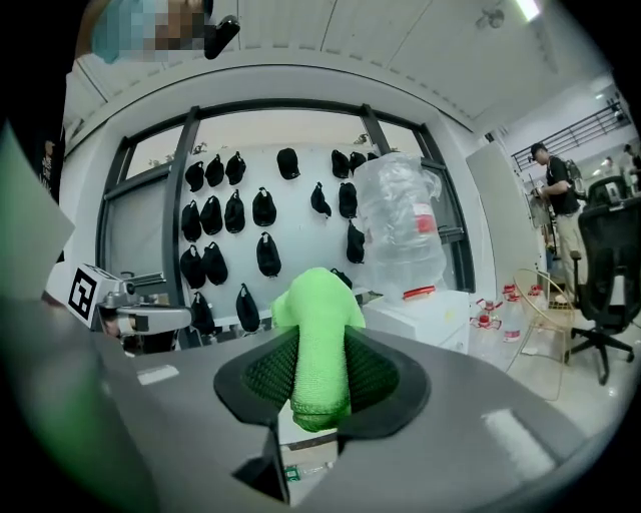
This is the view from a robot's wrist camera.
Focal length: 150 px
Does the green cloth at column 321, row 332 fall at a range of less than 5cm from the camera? no
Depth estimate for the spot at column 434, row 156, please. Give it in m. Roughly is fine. 1.42m
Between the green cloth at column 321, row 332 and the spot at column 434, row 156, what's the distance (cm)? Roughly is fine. 228cm
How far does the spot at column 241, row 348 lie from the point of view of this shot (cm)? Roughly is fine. 6cm
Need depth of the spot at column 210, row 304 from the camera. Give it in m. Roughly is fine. 0.81m
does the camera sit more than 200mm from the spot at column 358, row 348 no
